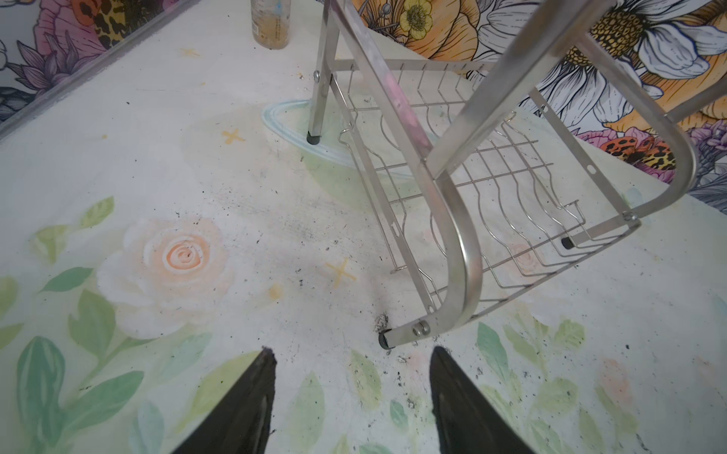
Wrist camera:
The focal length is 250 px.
The approach depth from the fingertips to the dish rack located at (523, 244) is about twenty-two centimetres.
In this image, the dish rack located at (523, 244) sits on the gripper's right.
